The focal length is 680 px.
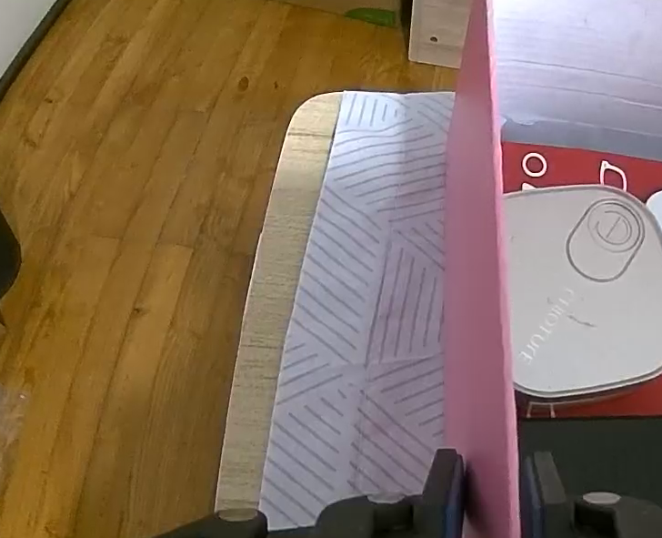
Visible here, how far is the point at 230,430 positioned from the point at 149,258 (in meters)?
0.941

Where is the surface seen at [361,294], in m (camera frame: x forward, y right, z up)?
(0.255, 0.011, -0.009)

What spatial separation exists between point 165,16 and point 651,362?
1.476m

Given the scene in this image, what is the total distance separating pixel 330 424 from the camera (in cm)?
23.1

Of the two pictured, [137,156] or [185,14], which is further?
[185,14]

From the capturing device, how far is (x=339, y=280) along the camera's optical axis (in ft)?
0.853

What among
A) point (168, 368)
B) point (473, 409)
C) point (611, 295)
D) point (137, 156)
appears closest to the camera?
point (473, 409)

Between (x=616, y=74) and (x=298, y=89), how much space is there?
1.115 metres

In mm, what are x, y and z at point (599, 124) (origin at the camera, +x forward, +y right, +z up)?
(263, 109, 62)

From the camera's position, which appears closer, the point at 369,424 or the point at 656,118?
the point at 369,424

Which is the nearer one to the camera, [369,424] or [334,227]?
[369,424]

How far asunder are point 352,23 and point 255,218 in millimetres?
527

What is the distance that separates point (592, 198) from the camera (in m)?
0.231

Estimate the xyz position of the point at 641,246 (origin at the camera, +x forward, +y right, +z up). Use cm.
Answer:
(22.1, 10.8, 0.9)

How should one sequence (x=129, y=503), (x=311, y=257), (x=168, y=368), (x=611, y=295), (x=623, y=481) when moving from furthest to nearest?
(x=168, y=368)
(x=129, y=503)
(x=311, y=257)
(x=611, y=295)
(x=623, y=481)

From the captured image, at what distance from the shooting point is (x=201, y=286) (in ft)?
3.609

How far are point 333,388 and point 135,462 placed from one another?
81.5cm

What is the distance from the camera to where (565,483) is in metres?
0.193

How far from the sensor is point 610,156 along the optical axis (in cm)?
26.4

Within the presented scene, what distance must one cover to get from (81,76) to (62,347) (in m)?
0.627

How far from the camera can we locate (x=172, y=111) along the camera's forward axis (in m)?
1.302

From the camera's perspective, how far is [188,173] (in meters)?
1.220

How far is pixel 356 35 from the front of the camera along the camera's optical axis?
54.39 inches
